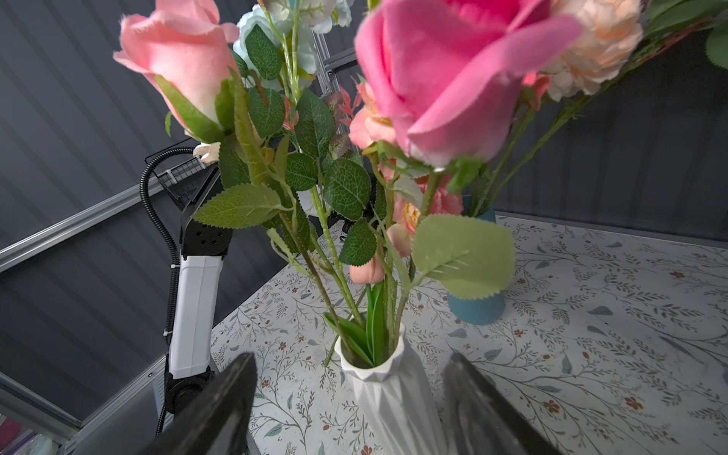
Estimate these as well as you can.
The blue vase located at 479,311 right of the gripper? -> yes
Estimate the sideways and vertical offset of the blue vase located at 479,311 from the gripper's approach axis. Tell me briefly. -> Shift 9.0 in to the right and 9.7 in down.
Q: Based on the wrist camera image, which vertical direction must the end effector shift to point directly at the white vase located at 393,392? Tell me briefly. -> Down, as the camera sees it.
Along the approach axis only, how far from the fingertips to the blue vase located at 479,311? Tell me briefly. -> About 10.6 in, forward only.
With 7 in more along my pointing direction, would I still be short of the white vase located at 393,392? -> no
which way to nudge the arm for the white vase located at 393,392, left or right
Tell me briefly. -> Right, as far as I can tell.
